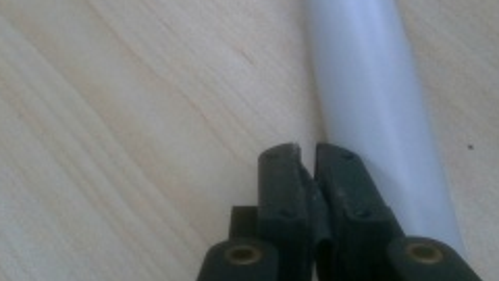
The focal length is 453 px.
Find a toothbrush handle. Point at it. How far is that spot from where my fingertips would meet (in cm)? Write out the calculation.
Where the fingertips would meet: at (298, 184), depth ≈ 11.2 cm
Toothbrush handle: at (365, 57), depth ≈ 11.8 cm
Forward = object depth - fingertip depth = 11.8 - 11.2 = 0.6 cm
Right of the fingertips ≈ 1.8 cm
Down from the fingertips ≈ -3.3 cm
Distance = sqrt(forward^2 + right^2 + down^2) = sqrt(0.6^2 + 1.8^2 + (-3.3)^2) = 3.8 cm
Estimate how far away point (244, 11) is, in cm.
13.9
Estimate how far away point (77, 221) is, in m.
0.127
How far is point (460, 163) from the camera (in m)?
0.125
